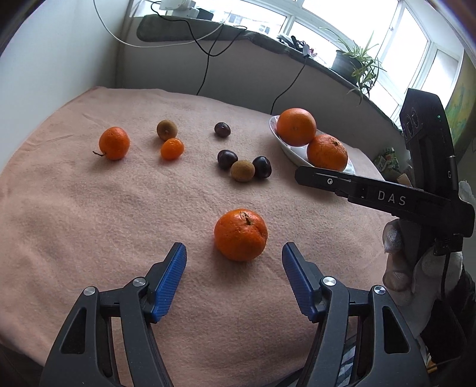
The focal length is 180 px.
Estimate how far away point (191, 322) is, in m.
0.099
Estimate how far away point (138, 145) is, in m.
0.198
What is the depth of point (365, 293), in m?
0.062
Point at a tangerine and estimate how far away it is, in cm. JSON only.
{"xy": [240, 234], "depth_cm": 12.3}
